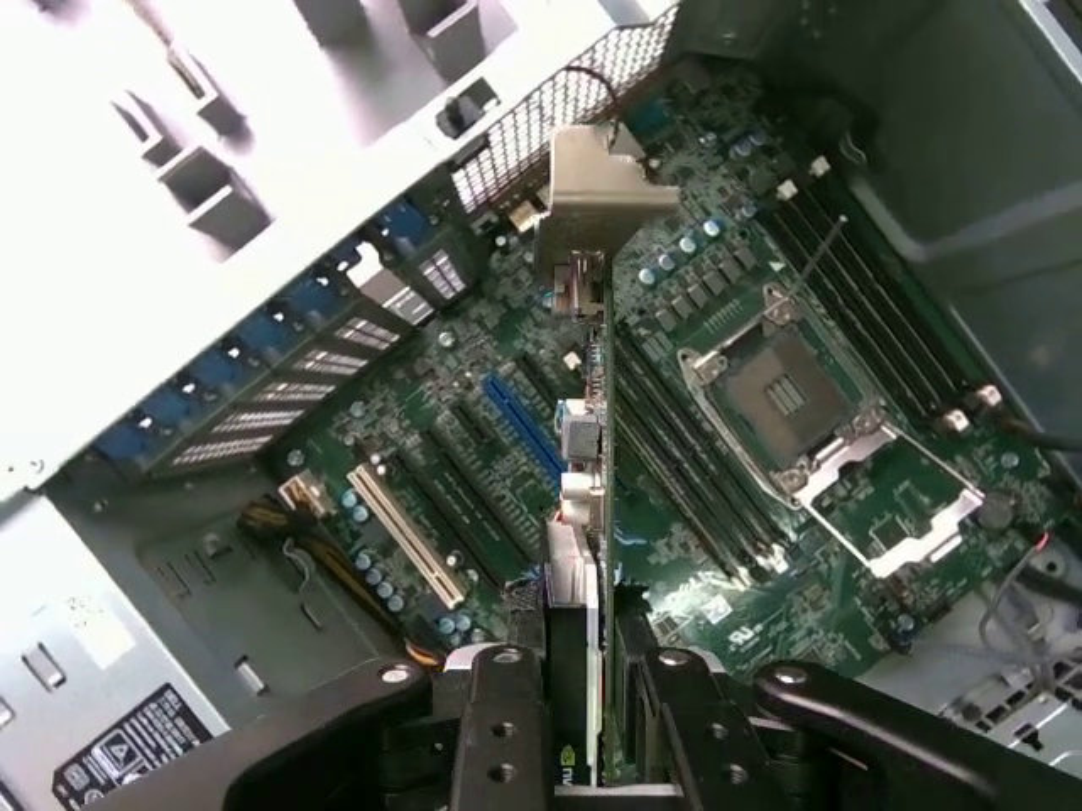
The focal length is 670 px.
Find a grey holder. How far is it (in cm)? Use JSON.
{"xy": [224, 212], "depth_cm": 33.0}
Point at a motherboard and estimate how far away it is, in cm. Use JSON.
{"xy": [780, 345], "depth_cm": 34.2}
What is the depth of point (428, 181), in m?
0.240
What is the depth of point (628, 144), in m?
0.313
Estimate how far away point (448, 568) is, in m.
0.340
